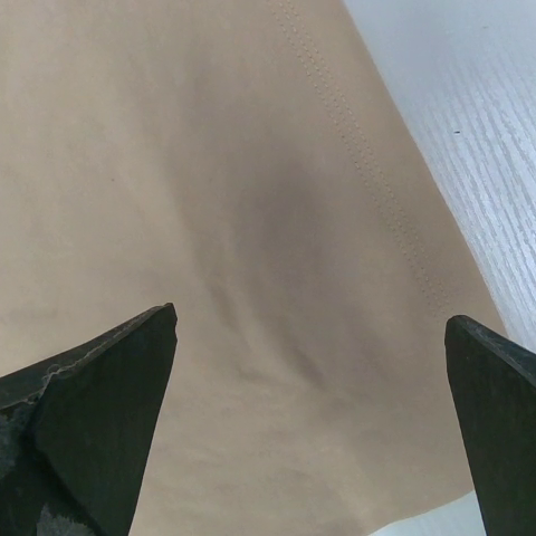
Laterally, the tan cloth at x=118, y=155 lies away from the gripper tips by 7.9 centimetres left.
The depth of the tan cloth is 19.8 centimetres.
